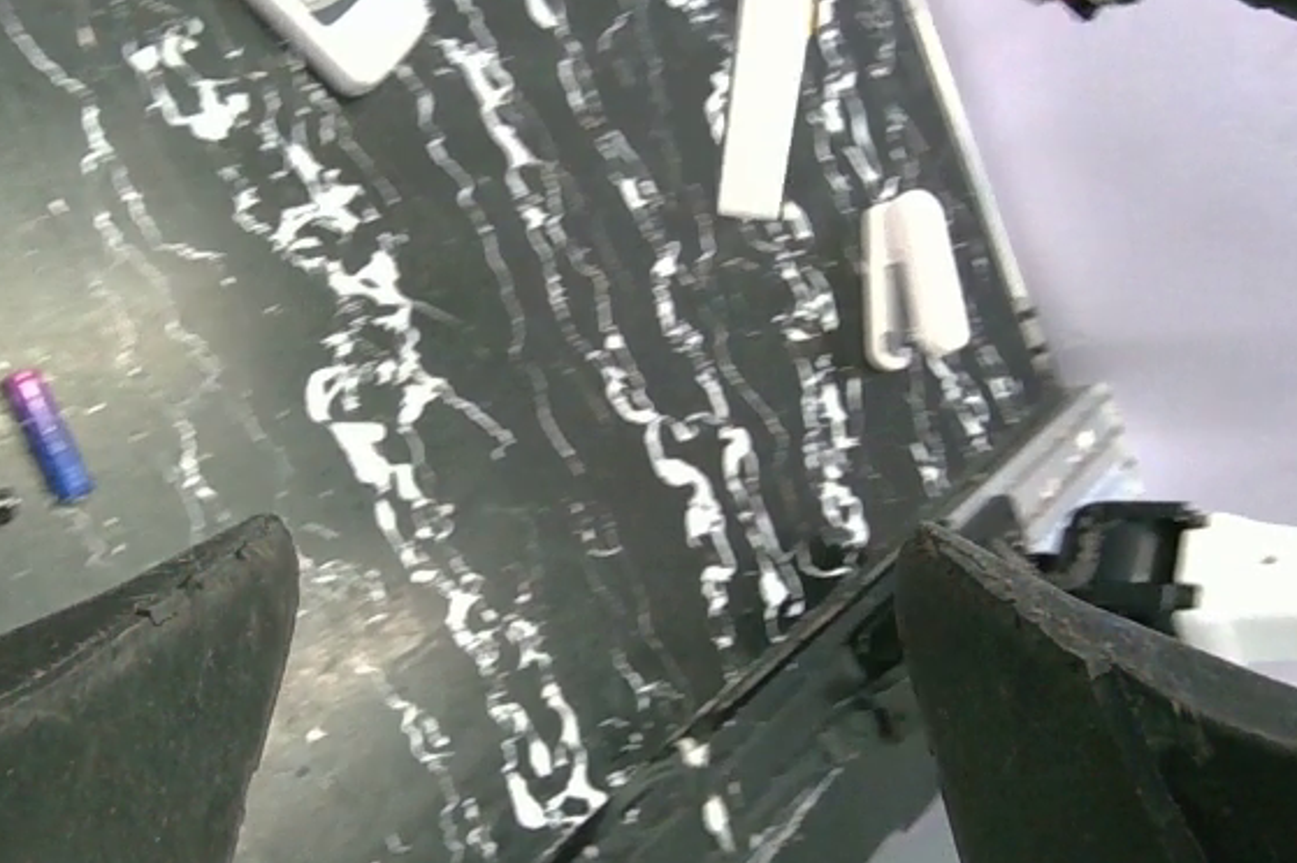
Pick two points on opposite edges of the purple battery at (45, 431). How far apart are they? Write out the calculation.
True size ≈ 4.4 cm
Edges: (17, 371), (79, 500)
Size in the image = √((79 − 17)² + (500 − 371)²) = 143 px
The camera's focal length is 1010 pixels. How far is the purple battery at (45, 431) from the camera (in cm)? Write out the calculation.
Distance = focal length × true size / size in the image = 1010 × 4.4 / 143 = 31.1 cm
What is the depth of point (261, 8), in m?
0.382
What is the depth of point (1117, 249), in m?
0.747
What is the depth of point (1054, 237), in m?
0.778
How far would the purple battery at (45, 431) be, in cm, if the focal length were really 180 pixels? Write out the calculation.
Distance = focal length × true size / size in the image = 180 × 4.4 / 143 = 5.5 cm
